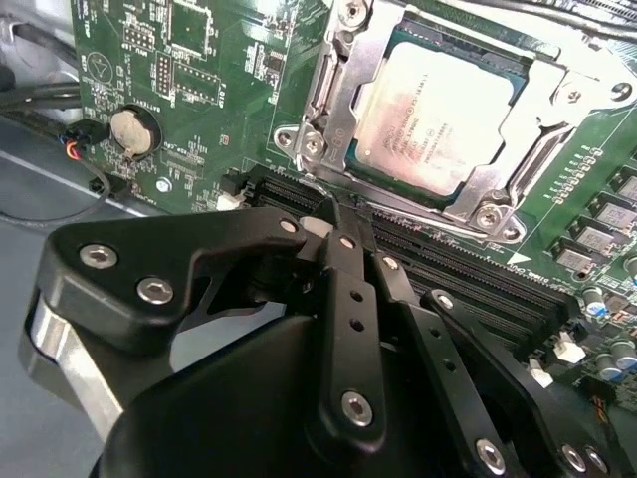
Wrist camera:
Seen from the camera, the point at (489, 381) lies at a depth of 10 centimetres.
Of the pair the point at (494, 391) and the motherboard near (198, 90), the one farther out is the motherboard near (198, 90).
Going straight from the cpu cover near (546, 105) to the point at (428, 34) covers 4 centimetres.
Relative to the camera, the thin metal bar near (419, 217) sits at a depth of 16 centimetres.
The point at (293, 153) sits 16 centimetres from the camera.
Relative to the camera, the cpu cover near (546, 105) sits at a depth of 12 centimetres.
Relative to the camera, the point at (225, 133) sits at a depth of 16 centimetres.
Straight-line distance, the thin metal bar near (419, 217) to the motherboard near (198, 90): 10 centimetres.
